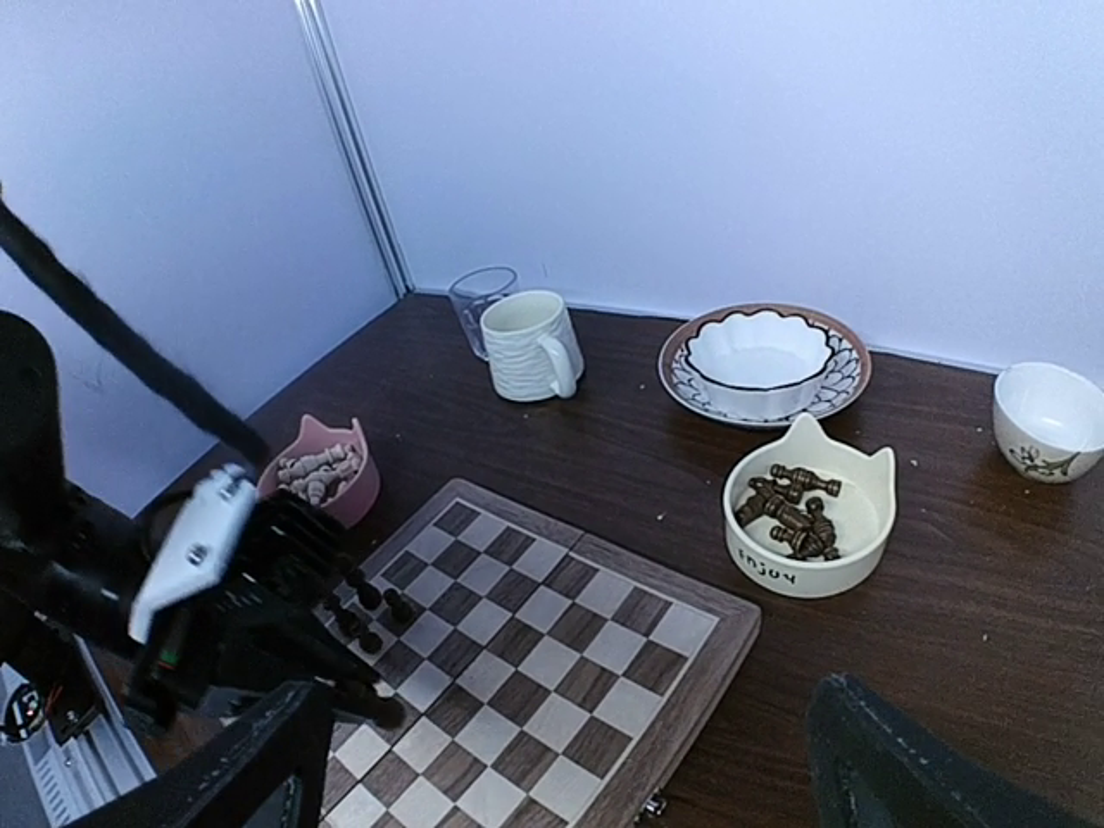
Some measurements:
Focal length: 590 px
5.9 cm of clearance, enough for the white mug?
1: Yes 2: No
2
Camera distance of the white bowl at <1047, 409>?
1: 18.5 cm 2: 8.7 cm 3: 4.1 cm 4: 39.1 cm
4
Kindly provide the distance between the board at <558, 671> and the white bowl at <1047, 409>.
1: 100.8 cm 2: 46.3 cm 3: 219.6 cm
2
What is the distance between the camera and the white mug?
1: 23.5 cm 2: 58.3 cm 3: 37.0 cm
2
